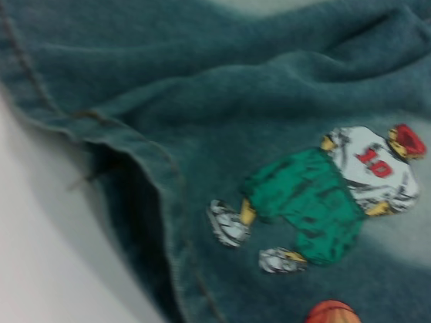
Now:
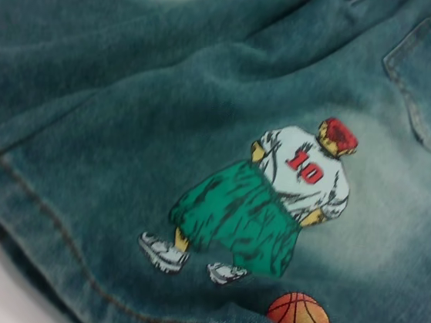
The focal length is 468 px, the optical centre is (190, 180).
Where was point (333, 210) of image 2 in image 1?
[401, 205]
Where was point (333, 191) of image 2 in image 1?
[402, 188]
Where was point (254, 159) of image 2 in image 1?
[325, 148]
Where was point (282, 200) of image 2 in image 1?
[350, 188]
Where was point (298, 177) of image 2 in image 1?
[367, 170]
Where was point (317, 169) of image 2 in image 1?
[385, 167]
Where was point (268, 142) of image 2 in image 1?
[339, 137]
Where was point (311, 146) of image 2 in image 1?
[380, 146]
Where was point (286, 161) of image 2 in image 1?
[355, 155]
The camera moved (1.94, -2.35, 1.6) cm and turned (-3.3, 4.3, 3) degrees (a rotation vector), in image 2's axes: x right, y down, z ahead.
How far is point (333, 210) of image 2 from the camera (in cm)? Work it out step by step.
Match in image 1: (401, 205)
Lens distortion: small
With the camera's turn undone = (401, 205) rotated by (3.3, -4.3, -3) degrees = (360, 168)
Disparity in y = 168 - 210 = -42 px
Pixels from centre = 168 - 180 = -12 px
Depth = (focal length * move down - pixels from centre * move ahead) / disparity = (468 * (-2.35) - (-12) * 1.6) / (-42) = (-1099.8 - (-19.2)) / (-42) = -1080.6 / (-42) = 25.7 cm
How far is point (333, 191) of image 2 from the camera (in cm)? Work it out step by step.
Match in image 1: (402, 188)
Lens distortion: small
With the camera's turn undone = (402, 188) rotated by (3.3, -4.3, -3) degrees = (361, 151)
Disparity in y = 151 - 191 = -40 px
Pixels from centre = 151 - 180 = -29 px
Depth = (focal length * move down - pixels from centre * move ahead) / disparity = (468 * (-2.35) - (-29) * 1.6) / (-40) = (-1099.8 - (-46.4)) / (-40) = -1053.4 / (-40) = 26.3 cm
